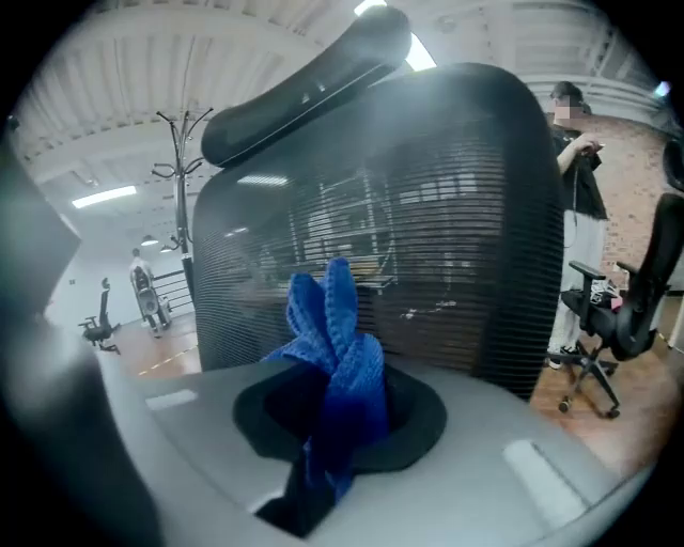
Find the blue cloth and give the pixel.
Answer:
[327,311]

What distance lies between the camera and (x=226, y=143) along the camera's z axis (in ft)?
0.654
